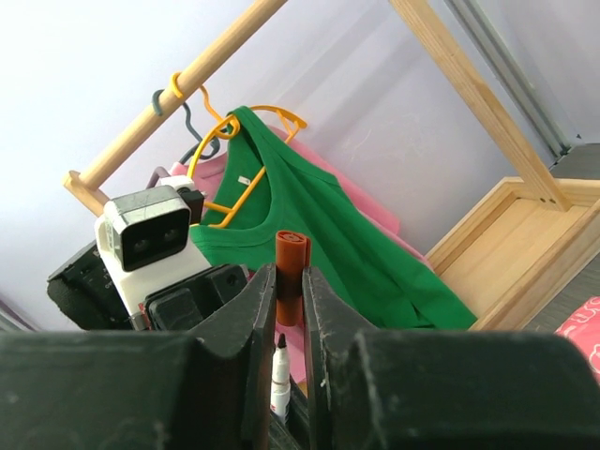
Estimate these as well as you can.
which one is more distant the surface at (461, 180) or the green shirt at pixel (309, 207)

The surface at (461, 180).

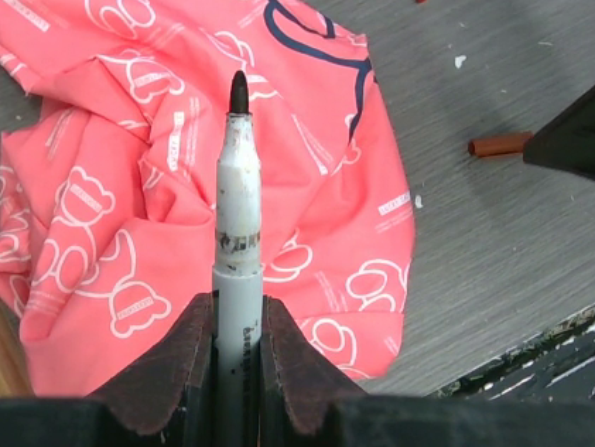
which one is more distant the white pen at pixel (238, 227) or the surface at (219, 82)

The surface at (219, 82).

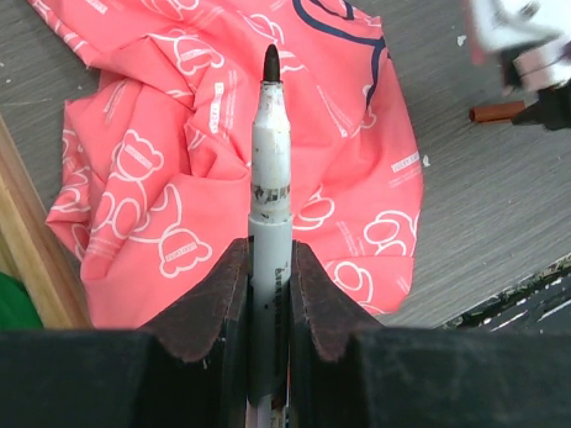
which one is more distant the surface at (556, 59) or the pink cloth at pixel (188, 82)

The pink cloth at pixel (188, 82).

